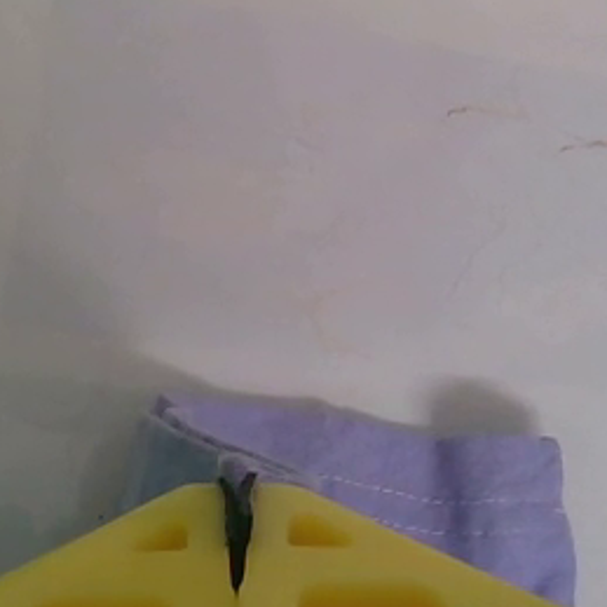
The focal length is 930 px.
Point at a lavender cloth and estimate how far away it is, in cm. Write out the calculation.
Location: (413, 479)
Endpoints: (140, 432), (569, 525)
Apparent span = sqrt((569 - 140)^2 + (525 - 432)^2) = 439 px
True span ≈ 9.4 cm
Distance from the camera = focal length * true span / apparent span = 930 * 9.4 / 439 = 19.9 cm
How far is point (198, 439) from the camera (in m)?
0.18
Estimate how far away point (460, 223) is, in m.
0.22
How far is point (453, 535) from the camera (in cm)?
18.9
